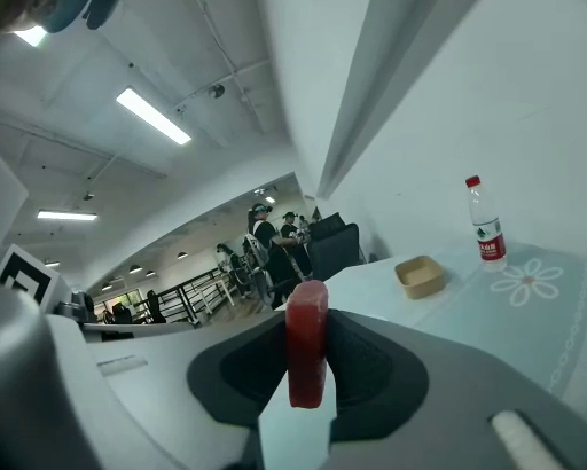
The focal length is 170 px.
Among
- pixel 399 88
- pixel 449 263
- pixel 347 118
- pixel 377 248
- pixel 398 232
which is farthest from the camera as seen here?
pixel 377 248

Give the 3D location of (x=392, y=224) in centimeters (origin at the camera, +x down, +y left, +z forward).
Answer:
(-7.0, -65.1, 102.8)

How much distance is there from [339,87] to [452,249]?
0.788m

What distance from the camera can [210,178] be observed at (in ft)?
10.938

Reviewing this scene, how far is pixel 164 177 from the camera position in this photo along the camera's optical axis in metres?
3.376

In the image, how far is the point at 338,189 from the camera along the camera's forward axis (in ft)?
6.415

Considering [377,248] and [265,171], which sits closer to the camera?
[377,248]

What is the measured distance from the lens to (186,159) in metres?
3.184

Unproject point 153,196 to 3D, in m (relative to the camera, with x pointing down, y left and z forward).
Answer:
(-0.857, 3.282, 3.464)

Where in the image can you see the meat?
[304,342]

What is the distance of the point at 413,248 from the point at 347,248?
0.528 meters

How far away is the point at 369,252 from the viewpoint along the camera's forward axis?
1.770 meters

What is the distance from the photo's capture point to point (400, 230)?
0.957m

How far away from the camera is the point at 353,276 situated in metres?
0.710

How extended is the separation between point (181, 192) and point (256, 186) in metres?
1.700

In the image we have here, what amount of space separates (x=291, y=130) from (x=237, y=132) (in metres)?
1.283

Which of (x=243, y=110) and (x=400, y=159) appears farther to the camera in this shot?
(x=243, y=110)

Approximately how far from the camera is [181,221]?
11.276 ft
